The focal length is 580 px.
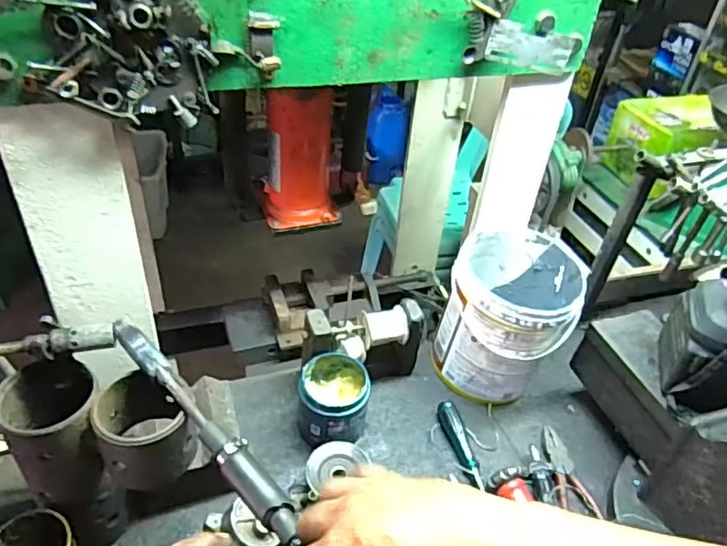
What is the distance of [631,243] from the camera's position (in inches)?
54.46

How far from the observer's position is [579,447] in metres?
0.83

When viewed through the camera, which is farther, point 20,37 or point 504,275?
point 504,275

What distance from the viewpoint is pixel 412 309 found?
31.58 inches

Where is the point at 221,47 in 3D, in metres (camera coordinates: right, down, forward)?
(-0.159, -0.253, 0.653)

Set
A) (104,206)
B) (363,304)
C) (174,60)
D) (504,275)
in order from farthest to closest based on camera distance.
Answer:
(363,304) > (504,275) > (104,206) > (174,60)

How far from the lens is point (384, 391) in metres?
0.88

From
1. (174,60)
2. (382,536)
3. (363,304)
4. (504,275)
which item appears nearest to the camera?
(382,536)

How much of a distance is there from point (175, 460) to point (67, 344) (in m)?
0.15

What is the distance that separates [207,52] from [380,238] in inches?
56.81

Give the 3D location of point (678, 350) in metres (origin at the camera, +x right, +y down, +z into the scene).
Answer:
(0.367, 0.090, 0.678)

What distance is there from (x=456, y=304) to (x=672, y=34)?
1.31m

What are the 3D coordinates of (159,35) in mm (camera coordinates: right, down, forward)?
(-219, -254, 624)

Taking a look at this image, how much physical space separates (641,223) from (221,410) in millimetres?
1072

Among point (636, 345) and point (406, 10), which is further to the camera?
point (636, 345)

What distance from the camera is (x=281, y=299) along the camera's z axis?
114.9cm

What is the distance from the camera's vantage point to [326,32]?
0.69 metres

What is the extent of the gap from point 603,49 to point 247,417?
1737 mm

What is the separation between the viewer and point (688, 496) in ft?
2.16

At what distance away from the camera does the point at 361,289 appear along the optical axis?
1.20m

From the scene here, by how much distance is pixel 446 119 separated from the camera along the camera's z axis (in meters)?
1.18

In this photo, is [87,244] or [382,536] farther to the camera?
[87,244]

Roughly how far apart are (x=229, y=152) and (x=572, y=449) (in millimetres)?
710
